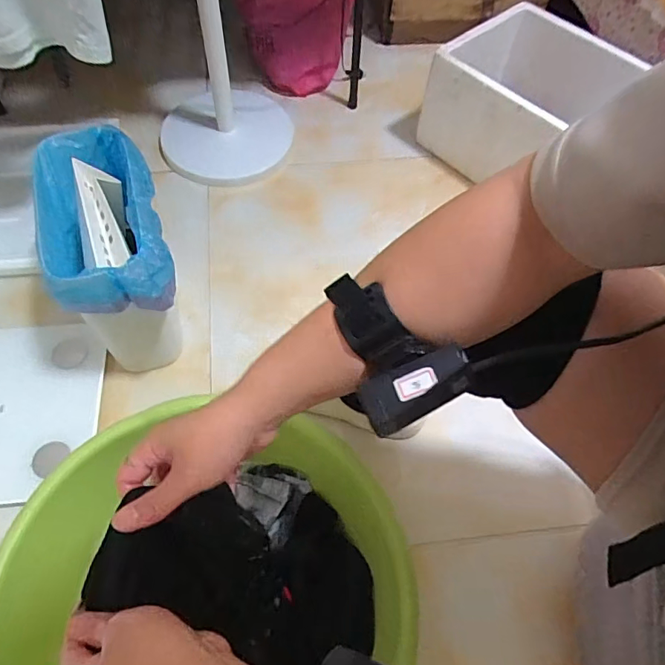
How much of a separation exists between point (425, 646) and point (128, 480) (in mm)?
496

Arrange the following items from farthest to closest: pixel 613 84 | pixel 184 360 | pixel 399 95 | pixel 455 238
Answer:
pixel 399 95 > pixel 613 84 > pixel 184 360 > pixel 455 238

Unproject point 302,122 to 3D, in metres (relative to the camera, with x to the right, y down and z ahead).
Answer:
(-0.070, -0.471, 1.147)

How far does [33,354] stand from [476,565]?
2.459 ft

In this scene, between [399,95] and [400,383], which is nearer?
[400,383]

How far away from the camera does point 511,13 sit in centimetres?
101.6

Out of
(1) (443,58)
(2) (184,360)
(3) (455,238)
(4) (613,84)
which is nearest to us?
(3) (455,238)

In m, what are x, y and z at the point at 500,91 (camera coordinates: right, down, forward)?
(0.291, -0.419, 0.900)

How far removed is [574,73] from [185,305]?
3.068ft

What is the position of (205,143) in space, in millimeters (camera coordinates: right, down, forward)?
(-283, -416, 1116)

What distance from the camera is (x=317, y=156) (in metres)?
1.084

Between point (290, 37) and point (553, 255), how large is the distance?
90.8 cm

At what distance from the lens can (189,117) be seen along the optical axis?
1.107 meters

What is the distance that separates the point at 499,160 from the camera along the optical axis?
957 millimetres

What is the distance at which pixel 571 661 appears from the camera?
617mm

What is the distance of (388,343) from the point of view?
31.4 centimetres

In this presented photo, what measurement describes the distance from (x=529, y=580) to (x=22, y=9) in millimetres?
1009

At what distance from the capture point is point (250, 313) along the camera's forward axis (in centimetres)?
84.1

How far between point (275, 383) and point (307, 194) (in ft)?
2.487

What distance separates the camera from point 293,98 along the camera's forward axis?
1186 mm

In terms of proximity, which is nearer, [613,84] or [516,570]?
[516,570]

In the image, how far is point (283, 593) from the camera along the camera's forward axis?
1.947 ft

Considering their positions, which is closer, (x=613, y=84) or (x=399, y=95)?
(x=613, y=84)
